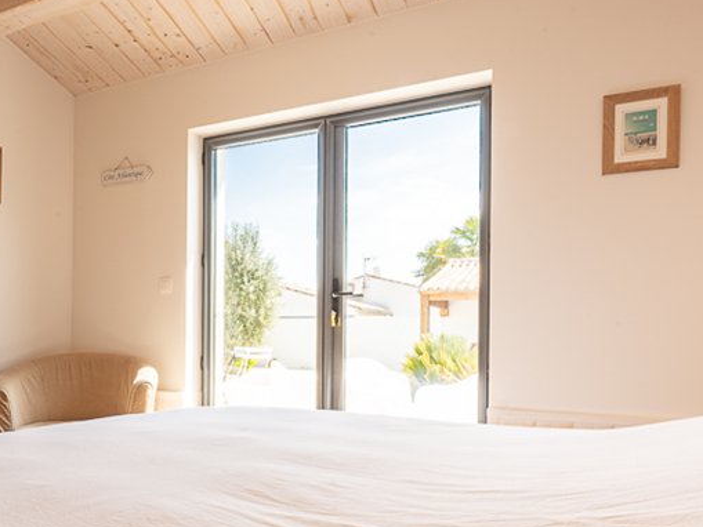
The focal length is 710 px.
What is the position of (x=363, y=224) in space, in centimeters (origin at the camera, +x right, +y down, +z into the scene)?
(4, -19, 386)

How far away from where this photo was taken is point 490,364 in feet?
10.8

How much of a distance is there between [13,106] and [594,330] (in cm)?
339

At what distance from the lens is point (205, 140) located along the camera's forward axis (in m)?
4.31

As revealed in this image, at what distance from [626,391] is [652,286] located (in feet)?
1.42

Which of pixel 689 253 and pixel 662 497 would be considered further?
pixel 689 253

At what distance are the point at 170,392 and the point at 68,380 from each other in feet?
1.99

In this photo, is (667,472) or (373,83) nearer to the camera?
(667,472)

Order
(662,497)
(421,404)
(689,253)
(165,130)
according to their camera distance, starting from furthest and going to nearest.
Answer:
(165,130)
(421,404)
(689,253)
(662,497)

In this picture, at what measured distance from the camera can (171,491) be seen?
98 cm

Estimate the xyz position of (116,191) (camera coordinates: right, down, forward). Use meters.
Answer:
(-1.48, -0.45, 4.35)

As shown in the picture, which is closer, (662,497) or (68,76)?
(662,497)

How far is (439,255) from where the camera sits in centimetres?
362

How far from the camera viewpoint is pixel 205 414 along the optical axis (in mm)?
1873

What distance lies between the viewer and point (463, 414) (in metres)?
3.48

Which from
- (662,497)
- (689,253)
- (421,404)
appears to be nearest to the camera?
(662,497)

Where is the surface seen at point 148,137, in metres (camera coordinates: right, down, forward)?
(-1.25, -0.76, 4.29)

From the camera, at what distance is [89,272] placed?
436 centimetres

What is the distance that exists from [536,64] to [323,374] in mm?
1798

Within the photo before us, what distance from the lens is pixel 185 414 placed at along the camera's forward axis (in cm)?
185

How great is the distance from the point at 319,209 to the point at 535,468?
114 inches

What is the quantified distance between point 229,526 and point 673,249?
2643mm

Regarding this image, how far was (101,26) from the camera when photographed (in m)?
3.96
